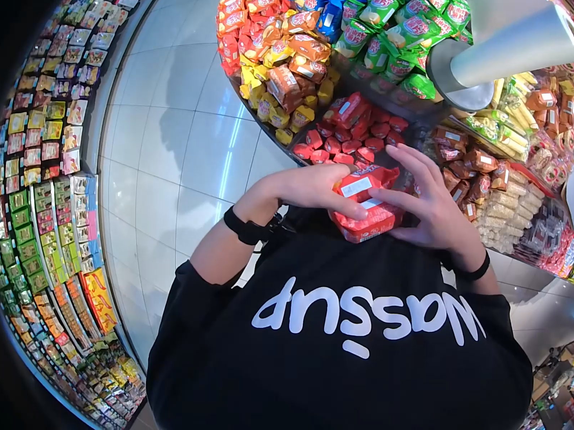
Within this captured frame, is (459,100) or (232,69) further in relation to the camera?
(232,69)

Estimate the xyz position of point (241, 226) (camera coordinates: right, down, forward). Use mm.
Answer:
(-65, 16, 308)

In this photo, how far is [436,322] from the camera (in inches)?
6.38

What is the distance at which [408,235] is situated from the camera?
10.77 inches

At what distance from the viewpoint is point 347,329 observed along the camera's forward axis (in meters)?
0.17

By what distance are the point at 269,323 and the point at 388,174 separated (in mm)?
236

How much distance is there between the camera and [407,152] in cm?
23.5

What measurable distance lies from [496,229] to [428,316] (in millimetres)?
721

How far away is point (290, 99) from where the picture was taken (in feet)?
1.58

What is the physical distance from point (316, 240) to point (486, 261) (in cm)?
28.4

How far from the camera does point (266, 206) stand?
11.64 inches

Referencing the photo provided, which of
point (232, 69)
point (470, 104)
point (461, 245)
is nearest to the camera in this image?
point (461, 245)

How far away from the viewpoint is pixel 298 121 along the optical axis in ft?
1.86

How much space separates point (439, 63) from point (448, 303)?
1.430ft

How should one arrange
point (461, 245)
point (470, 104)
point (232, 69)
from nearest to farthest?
point (461, 245), point (470, 104), point (232, 69)

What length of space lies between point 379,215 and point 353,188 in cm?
5.1

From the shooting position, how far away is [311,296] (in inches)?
8.19

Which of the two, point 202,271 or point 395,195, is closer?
point 395,195

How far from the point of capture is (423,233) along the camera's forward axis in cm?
25.9

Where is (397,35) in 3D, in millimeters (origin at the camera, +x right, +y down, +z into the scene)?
(180, -326, 258)

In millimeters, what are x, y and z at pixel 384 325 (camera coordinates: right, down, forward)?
(86, 104, 172)

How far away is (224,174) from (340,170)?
4.43 meters

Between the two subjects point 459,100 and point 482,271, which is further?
point 459,100
